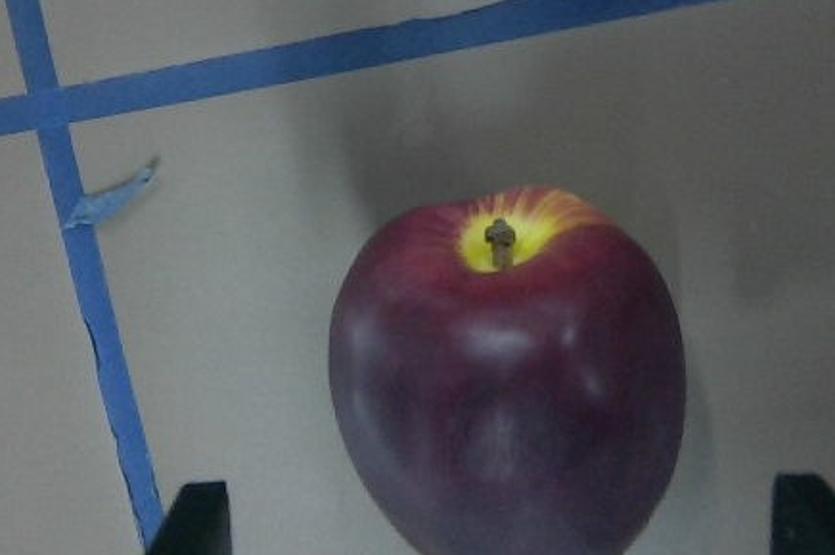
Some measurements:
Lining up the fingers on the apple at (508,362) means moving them three millimetres right and twenty-one millimetres up.
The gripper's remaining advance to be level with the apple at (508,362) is thirteen millimetres.
